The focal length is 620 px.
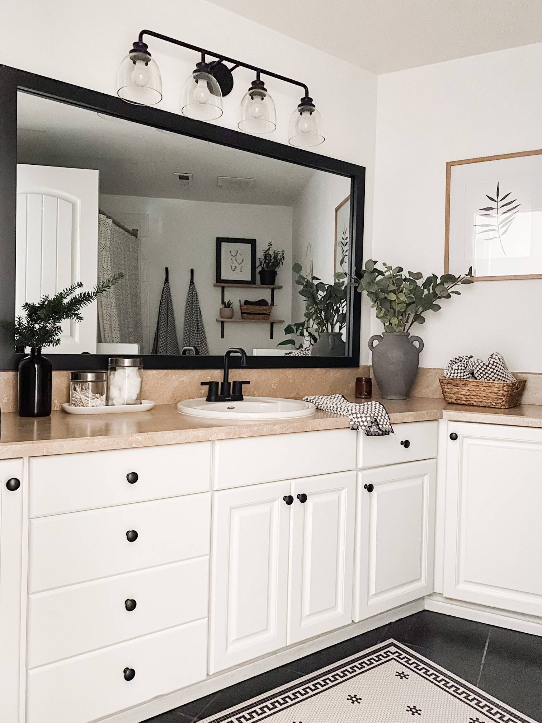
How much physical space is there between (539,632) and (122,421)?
5.62 feet

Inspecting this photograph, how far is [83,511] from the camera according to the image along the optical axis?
5.06 ft

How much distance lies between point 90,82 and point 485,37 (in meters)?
1.69

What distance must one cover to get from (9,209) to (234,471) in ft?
3.49

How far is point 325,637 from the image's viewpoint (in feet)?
7.13

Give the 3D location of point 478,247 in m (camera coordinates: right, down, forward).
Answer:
(0.94, -0.52, 2.82)

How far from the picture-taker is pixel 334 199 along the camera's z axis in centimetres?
287

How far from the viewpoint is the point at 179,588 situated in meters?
1.73

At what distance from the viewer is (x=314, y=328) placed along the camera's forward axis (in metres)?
2.79

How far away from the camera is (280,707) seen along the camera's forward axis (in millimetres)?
1831

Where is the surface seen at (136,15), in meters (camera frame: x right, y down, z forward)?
(-0.48, -1.22, 2.19)

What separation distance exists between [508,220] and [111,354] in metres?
1.82

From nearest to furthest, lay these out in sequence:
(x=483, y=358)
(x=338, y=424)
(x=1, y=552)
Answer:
(x=1, y=552) → (x=338, y=424) → (x=483, y=358)

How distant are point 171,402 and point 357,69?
182 centimetres

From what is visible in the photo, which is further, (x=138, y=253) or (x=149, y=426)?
(x=138, y=253)

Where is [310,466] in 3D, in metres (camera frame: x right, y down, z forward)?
(0.13, 0.34, 2.02)

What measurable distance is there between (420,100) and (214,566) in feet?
7.69

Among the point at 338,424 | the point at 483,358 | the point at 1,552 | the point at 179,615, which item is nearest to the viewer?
the point at 1,552

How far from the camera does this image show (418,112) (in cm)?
297

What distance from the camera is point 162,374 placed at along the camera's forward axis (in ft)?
7.59

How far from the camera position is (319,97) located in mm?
2783

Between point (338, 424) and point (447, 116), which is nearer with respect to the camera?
point (338, 424)

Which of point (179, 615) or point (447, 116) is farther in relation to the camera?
point (447, 116)
